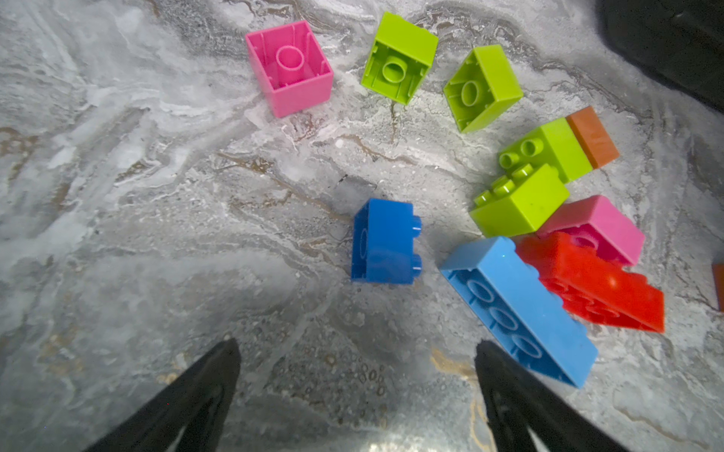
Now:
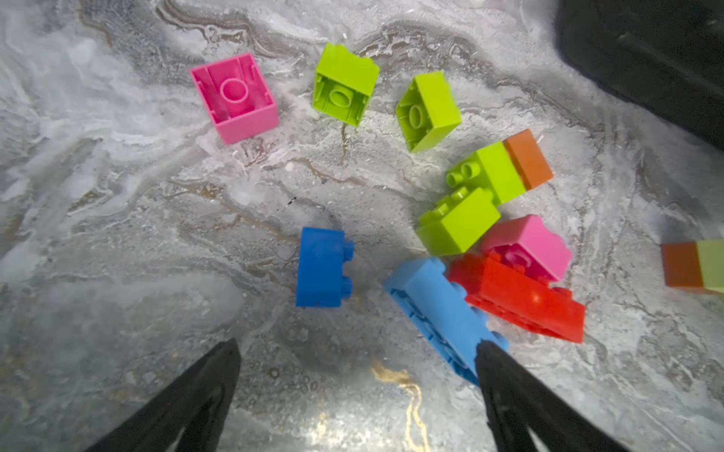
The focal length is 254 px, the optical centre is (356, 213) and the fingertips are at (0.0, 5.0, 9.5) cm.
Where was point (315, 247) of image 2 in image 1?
[383, 219]
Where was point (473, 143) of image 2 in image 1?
[523, 125]
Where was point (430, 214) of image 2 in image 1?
[491, 193]
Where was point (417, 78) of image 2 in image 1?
[476, 50]
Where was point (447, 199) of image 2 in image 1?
[506, 178]
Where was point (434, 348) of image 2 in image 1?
[495, 337]
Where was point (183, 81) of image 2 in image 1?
[230, 54]
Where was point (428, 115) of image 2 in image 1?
[488, 89]
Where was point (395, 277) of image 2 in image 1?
[456, 258]
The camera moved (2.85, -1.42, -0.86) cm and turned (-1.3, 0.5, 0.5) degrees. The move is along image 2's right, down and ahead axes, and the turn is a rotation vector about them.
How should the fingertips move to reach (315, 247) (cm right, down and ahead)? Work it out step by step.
Match in image 1: (383, 219)
Lens distortion: small
Corrected for the turn = (383, 219) rotated by (1.3, -0.5, -0.5) degrees = (381, 213)
Parallax in x = 381 - 315 = 66 px
Pixels from centre = 381 - 356 = 25 px
Depth = (focal length * move right - pixels from centre * move ahead) / parallax = (254 * 2.85 - 25 * (-0.86)) / 66 = (723.9 - (-21.5)) / 66 = 745.4 / 66 = 11.3 cm
Right of the camera = (x - centre x) * depth / focal length = (315 - 356) * 11.3 / 254 = -1.8 cm
Down from the camera = (y - centre y) * depth / focal length = (247 - 213) * 11.3 / 254 = 1.5 cm
Offset = (right, down, depth) - fingertips = (-1.8, 1.5, 11.3) - (0.0, 5.0, 9.5) = (-1.8, -3.5, 1.8) cm
Between the fingers? no
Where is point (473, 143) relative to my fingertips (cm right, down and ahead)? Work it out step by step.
Match in image 1: (523, 125)
Lens distortion: small
Corrected for the turn = (523, 125) rotated by (1.3, -0.5, -0.5) degrees = (520, 118)
Parallax in x = 520 - 473 = 47 px
Pixels from centre = 520 - 356 = 164 px
Depth = (focal length * move right - pixels from centre * move ahead) / parallax = (254 * 2.85 - 164 * (-0.86)) / 47 = (723.9 - (-141.04)) / 47 = 864.94 / 47 = 18.4 cm
Right of the camera: about 8.5 cm
Down from the camera: about -4.8 cm
Offset = (right, down, depth) - fingertips = (8.5, -4.8, 18.4) - (0.0, 5.0, 9.5) = (8.5, -9.8, 8.9) cm
Between the fingers? no
